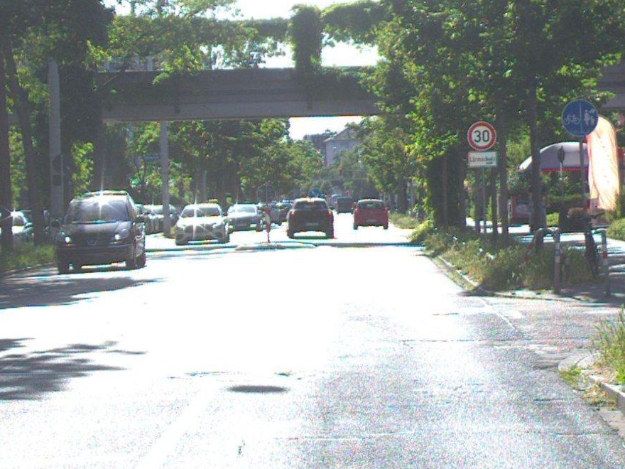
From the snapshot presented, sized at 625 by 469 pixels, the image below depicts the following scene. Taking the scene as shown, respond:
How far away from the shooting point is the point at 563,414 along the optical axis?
16884 mm

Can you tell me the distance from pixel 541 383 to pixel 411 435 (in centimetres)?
406

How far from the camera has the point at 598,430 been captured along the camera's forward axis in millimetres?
15651

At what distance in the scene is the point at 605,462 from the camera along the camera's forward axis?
13976 millimetres

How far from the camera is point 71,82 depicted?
7082 centimetres

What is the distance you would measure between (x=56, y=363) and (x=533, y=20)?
2034 cm

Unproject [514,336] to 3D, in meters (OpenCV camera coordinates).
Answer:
(2.09, 1.05, 25.11)

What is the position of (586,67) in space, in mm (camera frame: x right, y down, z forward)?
(5252, -3190, 46589)

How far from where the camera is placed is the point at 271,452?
47.8 feet

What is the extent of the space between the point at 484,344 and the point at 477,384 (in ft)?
15.4

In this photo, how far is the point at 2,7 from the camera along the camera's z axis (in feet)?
163

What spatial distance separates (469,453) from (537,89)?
3144cm

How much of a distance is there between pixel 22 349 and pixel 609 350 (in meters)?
5.93

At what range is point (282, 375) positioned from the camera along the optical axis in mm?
20447

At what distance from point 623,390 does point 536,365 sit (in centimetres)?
267

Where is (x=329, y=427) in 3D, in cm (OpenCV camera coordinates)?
(12, 125, 1587)

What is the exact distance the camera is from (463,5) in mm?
47262

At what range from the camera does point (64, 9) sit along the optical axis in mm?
56227
